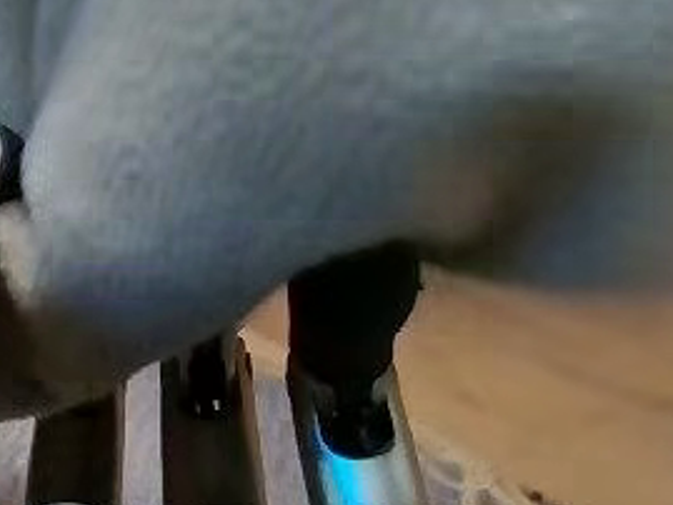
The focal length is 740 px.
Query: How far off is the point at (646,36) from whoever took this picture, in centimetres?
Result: 7.8 cm
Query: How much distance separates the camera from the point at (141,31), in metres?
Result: 0.079 m
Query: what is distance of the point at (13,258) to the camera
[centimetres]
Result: 8.6 cm
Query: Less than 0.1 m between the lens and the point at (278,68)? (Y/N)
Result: Y
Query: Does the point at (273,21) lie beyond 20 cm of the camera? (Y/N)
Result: N
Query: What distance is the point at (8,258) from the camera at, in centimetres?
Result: 8.6 cm
